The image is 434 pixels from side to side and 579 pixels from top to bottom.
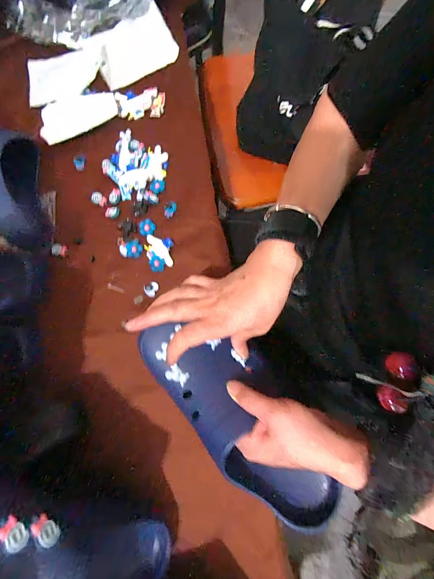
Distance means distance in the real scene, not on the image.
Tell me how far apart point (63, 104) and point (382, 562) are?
44.42 inches

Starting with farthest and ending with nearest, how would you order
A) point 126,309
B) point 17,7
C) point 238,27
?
point 238,27, point 17,7, point 126,309

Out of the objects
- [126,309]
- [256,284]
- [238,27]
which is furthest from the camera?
[238,27]

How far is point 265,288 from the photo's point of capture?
0.28m

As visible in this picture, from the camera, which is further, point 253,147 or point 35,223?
point 253,147

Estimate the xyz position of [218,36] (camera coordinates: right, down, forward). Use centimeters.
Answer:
(0.7, -70.0, 70.0)

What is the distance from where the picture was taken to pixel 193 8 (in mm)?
632

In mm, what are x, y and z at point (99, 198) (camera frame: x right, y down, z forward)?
(-189, -150, 433)

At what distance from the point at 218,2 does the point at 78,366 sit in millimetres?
896

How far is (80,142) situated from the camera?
1.466 ft

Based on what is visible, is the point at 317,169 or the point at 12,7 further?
the point at 12,7

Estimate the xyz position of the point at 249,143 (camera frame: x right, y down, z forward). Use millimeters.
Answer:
(78, -349, 622)

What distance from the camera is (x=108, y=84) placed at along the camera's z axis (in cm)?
48.1

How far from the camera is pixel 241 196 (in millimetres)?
626

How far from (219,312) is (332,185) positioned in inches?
7.47

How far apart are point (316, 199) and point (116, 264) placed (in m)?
0.30

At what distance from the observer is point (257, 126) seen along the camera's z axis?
1.952ft

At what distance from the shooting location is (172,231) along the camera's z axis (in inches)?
16.66

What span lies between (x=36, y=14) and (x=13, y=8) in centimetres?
3.6

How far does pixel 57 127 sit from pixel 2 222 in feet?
0.60

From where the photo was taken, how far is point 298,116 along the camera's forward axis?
54.9cm

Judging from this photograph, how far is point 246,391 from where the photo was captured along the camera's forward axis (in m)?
0.30

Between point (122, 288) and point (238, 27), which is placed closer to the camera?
point (122, 288)
